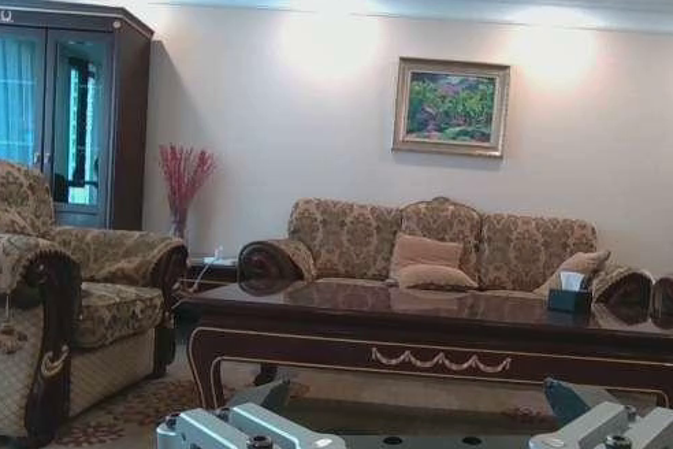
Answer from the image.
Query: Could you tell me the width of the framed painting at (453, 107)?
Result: Roughly 79 cm
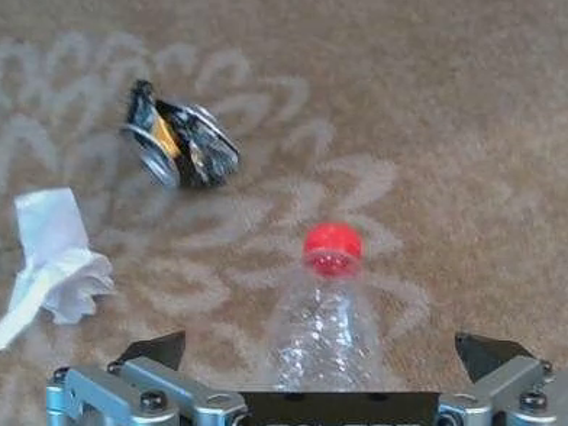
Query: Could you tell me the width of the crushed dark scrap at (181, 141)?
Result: Roughly 7 cm
